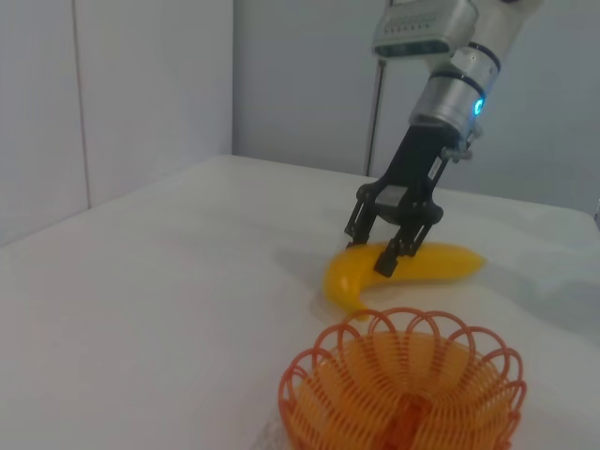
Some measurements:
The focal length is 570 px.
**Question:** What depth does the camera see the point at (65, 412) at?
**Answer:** 0.352 m

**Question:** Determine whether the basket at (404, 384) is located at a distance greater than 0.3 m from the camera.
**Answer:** Yep

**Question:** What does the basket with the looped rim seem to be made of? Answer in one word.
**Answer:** Plastic

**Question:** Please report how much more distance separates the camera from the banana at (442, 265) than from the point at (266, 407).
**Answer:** 0.163 m

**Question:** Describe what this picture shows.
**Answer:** A robot arm with a black gripper reaches down to a yellow banana-shaped object on a white surface, with an orange basket in front of it.

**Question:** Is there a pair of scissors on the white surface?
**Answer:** No, there are no scissors on the white surface.

